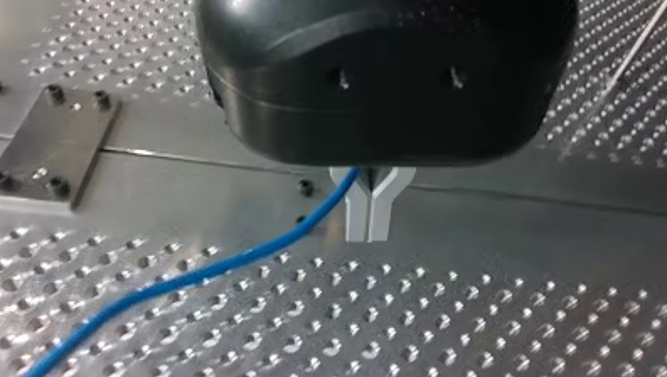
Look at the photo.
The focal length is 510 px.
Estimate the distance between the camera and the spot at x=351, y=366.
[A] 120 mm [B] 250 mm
B
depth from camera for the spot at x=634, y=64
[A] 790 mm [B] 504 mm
B
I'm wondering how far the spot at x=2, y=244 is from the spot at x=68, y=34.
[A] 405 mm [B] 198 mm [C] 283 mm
B
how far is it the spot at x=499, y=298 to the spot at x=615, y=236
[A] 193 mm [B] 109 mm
B
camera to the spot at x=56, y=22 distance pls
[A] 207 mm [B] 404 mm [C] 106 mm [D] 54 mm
B
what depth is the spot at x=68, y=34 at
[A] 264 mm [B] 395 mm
B
